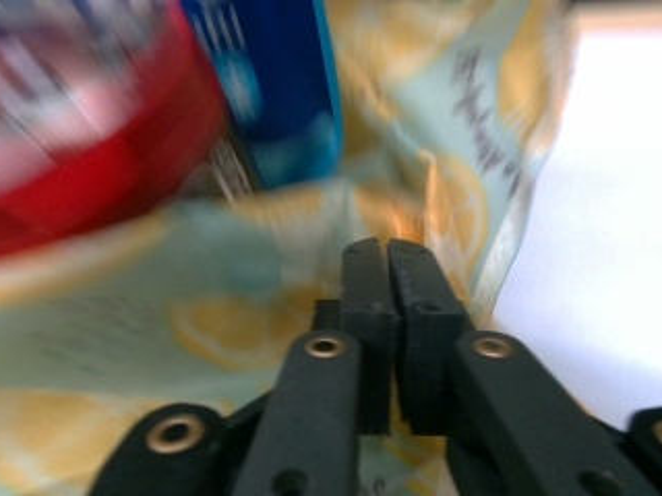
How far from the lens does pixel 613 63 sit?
27.4 cm

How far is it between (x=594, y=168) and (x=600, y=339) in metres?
0.098

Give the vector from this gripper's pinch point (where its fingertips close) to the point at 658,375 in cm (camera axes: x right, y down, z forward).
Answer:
(9.8, 3.6, 3.4)

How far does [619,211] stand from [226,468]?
20.1 cm

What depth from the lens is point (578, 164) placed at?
0.221 m

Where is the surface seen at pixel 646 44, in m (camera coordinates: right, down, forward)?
(0.202, -0.131, 0.280)

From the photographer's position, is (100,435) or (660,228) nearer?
(100,435)

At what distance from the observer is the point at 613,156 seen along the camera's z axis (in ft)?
0.718

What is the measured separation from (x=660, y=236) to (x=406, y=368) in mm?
165

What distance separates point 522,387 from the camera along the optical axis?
6.0 centimetres

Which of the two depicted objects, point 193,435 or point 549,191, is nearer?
point 193,435

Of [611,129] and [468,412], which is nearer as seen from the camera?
[468,412]

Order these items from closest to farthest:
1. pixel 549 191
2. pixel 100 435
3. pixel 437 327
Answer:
1. pixel 437 327
2. pixel 100 435
3. pixel 549 191

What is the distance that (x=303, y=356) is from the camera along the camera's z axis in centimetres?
6.8

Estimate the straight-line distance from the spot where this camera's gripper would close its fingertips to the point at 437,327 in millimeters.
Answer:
38

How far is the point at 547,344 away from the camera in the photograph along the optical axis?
162 millimetres

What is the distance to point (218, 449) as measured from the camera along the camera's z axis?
0.057 metres

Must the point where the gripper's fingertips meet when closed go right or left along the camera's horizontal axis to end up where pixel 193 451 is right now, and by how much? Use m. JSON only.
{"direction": "left", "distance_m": 0.029}

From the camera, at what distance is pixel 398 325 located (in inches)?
3.14

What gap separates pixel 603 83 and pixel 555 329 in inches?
7.04

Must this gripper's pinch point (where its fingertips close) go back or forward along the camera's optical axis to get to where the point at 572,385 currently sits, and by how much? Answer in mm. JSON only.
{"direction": "forward", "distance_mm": 38}

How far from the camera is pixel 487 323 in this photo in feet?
0.531

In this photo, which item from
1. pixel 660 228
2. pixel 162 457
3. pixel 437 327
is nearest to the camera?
pixel 162 457

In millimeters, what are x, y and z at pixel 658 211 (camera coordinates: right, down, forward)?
(143, -16, 190)

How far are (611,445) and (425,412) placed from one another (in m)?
0.033

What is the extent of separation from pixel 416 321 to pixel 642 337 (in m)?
0.127

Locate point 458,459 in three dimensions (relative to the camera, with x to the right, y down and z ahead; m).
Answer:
(0.021, 0.036, 0.074)
